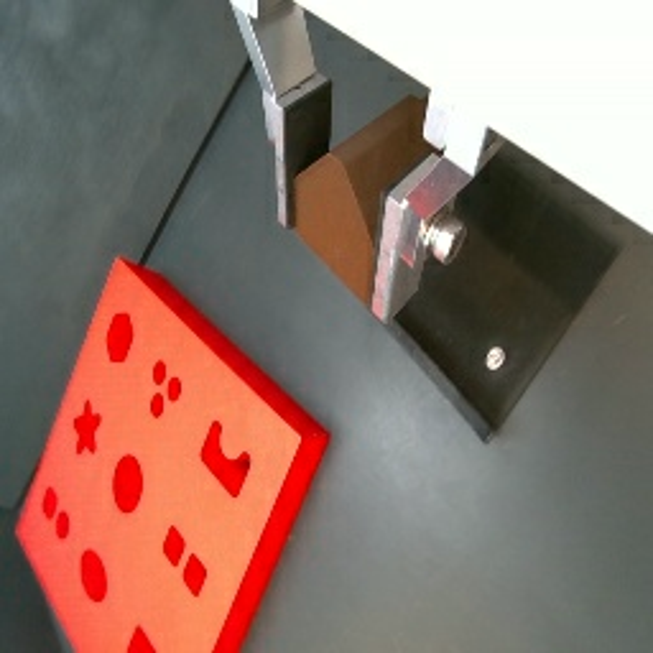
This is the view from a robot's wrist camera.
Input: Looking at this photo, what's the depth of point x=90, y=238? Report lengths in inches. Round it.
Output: approx. 16 inches
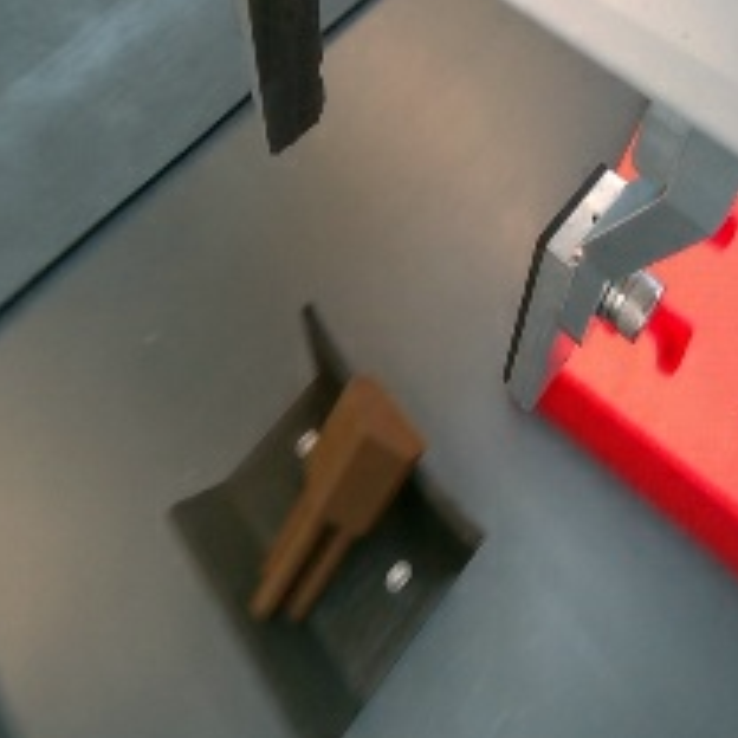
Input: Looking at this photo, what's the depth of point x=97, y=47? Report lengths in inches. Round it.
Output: approx. 14 inches
